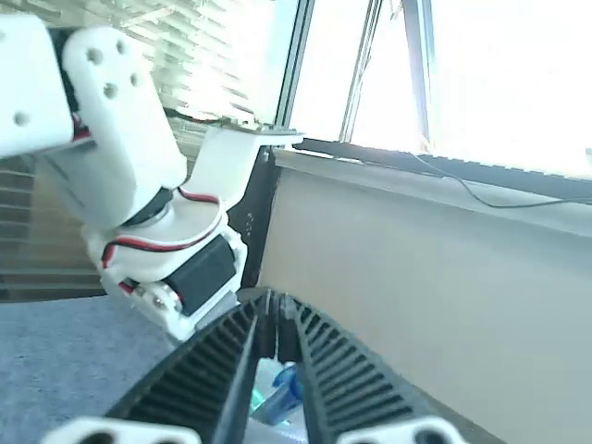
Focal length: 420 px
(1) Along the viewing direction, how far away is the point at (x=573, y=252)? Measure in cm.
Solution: 43 cm.
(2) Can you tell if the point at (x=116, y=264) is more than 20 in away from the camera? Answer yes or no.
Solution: No.
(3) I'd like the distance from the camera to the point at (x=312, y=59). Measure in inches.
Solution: 32 in.
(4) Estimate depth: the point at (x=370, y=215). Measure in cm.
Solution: 62 cm.
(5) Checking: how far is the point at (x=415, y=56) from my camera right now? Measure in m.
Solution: 0.95 m.
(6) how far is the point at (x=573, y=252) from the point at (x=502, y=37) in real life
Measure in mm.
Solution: 603 mm.
